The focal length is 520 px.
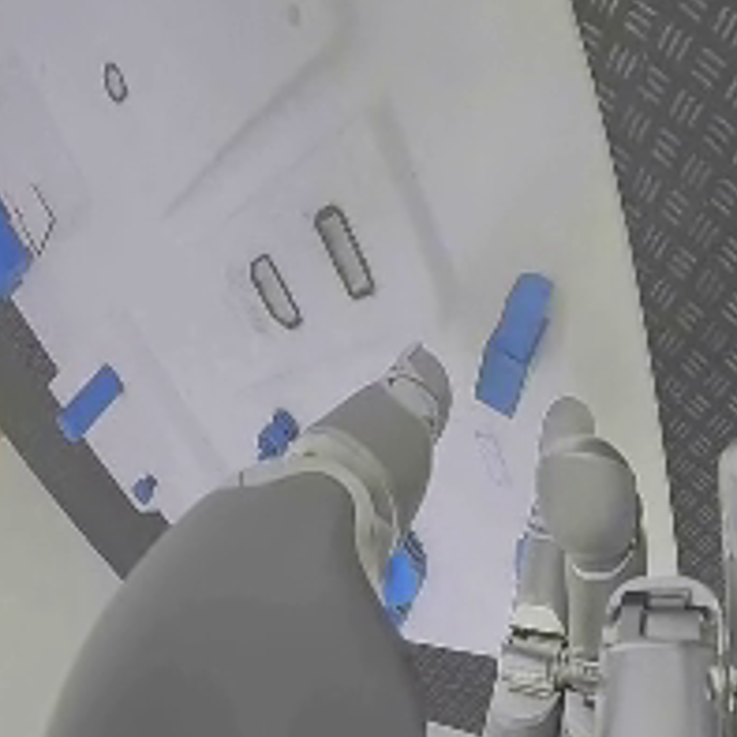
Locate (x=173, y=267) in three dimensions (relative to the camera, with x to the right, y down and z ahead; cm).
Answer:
(-8.3, -3.7, 21.4)

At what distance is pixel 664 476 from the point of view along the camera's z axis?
140mm

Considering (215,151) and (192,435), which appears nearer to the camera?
(215,151)

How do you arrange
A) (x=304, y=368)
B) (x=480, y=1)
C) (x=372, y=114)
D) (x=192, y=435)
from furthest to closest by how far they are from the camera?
1. (x=192, y=435)
2. (x=304, y=368)
3. (x=372, y=114)
4. (x=480, y=1)

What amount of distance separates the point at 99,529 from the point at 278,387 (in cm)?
46.8

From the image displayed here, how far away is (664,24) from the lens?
0.095 metres

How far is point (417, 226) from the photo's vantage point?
0.467ft

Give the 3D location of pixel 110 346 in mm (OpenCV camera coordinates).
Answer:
(-138, -16, 262)

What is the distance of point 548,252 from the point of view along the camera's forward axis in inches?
5.13

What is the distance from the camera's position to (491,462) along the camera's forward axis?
6.93 inches

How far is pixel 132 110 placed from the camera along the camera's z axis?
17.5 cm

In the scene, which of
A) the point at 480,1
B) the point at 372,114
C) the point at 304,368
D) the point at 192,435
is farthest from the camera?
the point at 192,435

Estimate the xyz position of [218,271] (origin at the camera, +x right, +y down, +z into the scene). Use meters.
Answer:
(-0.057, -0.031, 0.195)

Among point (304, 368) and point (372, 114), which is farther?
point (304, 368)

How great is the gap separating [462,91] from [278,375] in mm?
120

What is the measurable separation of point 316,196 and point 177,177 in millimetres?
62

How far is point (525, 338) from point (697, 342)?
50 mm

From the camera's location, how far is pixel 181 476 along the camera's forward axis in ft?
0.987

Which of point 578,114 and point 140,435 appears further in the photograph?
point 140,435

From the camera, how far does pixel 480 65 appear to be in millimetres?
117

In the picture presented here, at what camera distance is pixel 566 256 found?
12.8 centimetres

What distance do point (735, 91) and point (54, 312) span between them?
1.164 ft
